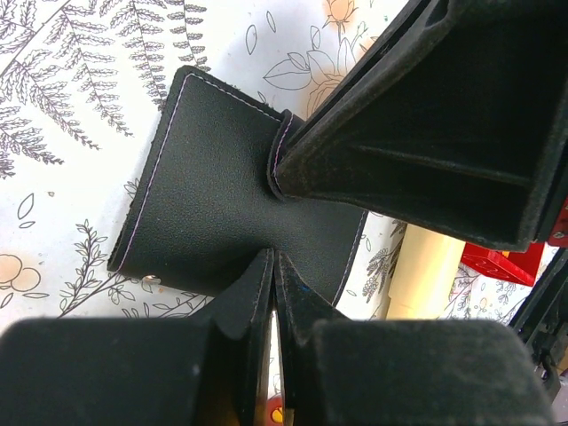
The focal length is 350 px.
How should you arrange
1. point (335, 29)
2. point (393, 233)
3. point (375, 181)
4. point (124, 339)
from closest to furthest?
1. point (124, 339)
2. point (375, 181)
3. point (335, 29)
4. point (393, 233)

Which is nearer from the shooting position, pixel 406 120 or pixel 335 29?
pixel 406 120

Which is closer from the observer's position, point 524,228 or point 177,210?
point 524,228

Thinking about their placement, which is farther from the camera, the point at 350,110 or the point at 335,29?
the point at 335,29

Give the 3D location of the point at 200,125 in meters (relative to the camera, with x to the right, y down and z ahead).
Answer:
(-0.029, -0.034, 0.131)

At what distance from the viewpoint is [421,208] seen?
0.357ft

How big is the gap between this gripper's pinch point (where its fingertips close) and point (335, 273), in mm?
38

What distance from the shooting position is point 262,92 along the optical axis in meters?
0.155

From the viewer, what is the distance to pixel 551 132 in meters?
0.069

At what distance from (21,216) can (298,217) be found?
0.339ft

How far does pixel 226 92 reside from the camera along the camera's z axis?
132mm

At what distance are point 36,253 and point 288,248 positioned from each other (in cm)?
9.6

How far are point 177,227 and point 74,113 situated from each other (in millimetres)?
54

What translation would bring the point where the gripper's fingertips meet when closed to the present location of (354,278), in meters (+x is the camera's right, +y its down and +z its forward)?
(0.045, 0.017, 0.047)

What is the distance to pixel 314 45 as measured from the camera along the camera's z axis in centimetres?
16.6

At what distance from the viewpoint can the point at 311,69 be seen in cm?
16.7

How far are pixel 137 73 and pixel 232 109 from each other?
0.038 metres

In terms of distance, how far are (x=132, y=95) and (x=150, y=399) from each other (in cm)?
12.5

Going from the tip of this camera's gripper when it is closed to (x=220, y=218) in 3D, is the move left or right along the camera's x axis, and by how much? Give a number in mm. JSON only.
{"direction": "left", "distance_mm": 21}

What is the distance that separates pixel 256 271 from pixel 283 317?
36 millimetres

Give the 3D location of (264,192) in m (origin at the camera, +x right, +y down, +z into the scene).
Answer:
(-0.005, -0.010, 0.146)

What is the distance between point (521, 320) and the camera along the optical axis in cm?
30.4

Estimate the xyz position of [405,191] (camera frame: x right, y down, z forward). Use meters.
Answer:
(0.040, -0.008, 0.110)

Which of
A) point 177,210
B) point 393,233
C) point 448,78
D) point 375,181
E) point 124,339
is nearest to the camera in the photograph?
point 124,339

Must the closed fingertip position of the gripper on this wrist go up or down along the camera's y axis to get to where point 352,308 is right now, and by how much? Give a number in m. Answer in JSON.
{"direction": "down", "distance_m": 0.035}

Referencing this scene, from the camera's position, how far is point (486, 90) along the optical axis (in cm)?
7.9

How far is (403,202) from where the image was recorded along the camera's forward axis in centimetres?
11.2
